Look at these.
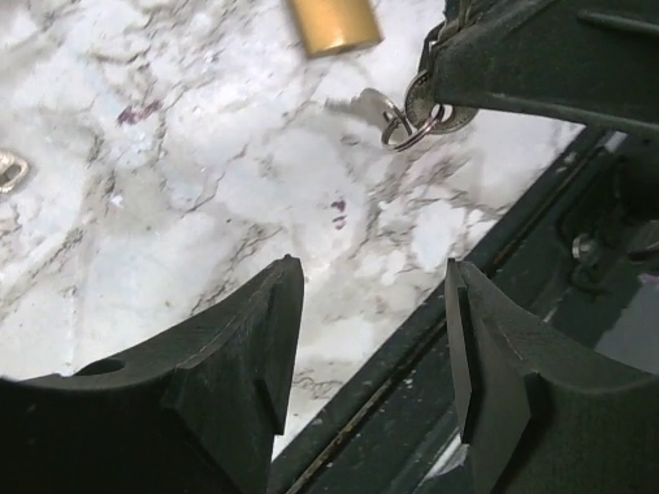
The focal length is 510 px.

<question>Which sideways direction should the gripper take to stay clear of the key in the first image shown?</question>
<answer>right</answer>
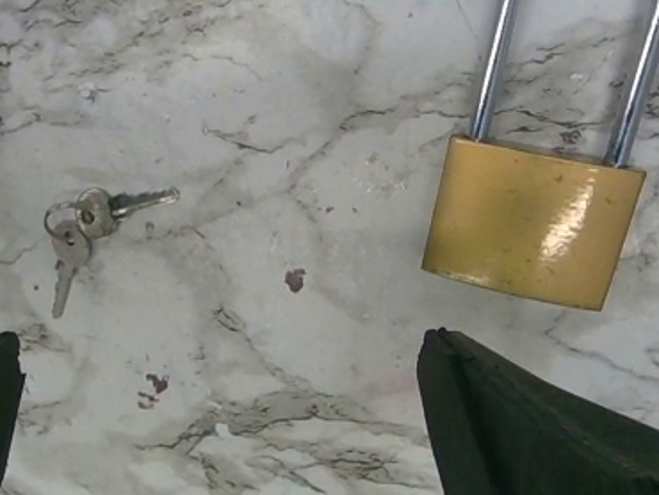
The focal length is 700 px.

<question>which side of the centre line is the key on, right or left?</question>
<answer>left</answer>
